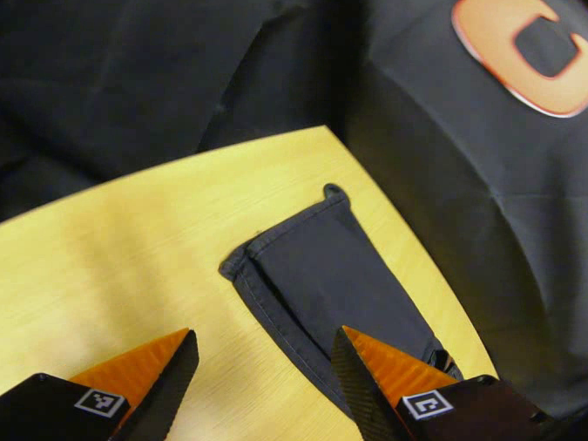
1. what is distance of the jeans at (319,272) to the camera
About 32.0 centimeters.
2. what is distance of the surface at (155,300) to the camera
About 22.4 centimeters.
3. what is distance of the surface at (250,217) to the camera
About 32.2 centimeters.
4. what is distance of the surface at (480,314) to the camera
About 49.6 centimeters.
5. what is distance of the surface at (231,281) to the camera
About 26.9 centimeters.
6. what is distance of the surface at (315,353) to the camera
About 26.7 centimeters.
